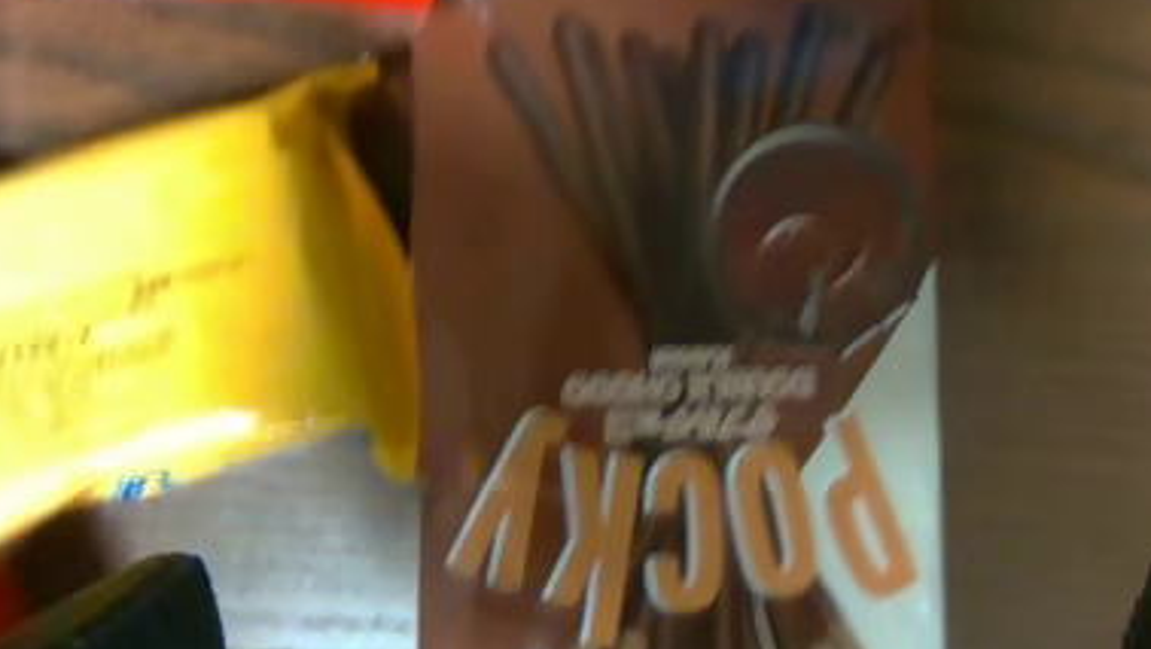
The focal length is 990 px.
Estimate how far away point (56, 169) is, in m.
0.139
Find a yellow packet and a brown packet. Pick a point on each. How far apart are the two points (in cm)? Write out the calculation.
Yellow packet: pixel (165, 300), depth: about 13.5 cm
Brown packet: pixel (680, 516), depth: about 13.5 cm
Difference in the image plane: about 7.6 cm
Depth difference = 13.5 - 13.5 = 0.0 cm
Distance = sqrt(difference in the image plane^2 + depth difference^2) = sqrt(7.6^2 + 0.0^2) = 7.6 cm
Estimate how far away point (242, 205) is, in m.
0.137
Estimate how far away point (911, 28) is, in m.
0.144
